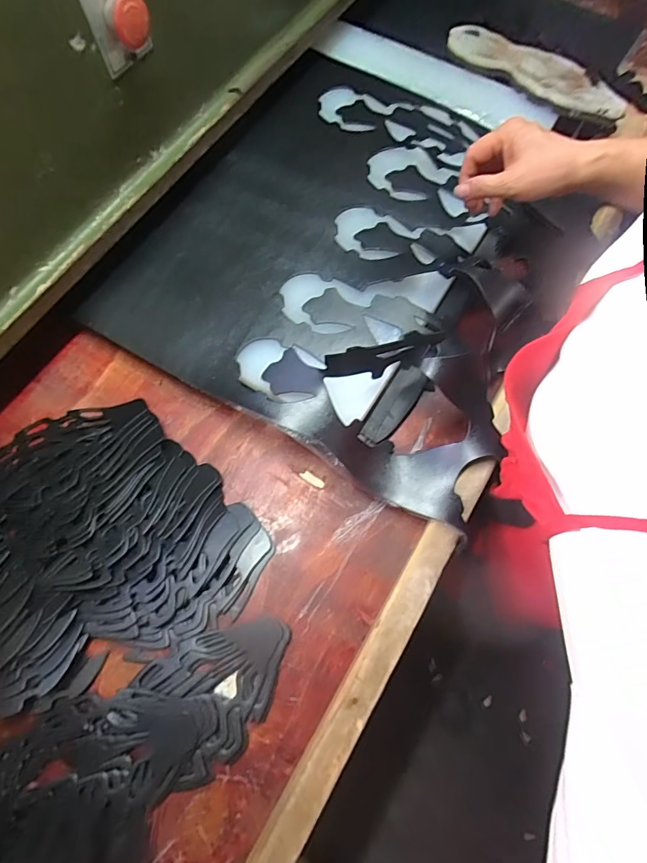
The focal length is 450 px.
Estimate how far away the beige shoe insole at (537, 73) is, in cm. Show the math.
Edge pixels: (451, 29), (624, 115)
True size ≈ 27.4 cm
Size in pixels = sqrt((624 - 451)^2 + (115 - 29)^2) = 193 px
Distance = focal length * true size / size in pixels = 450 * 27.4 / 193 = 63.9 cm
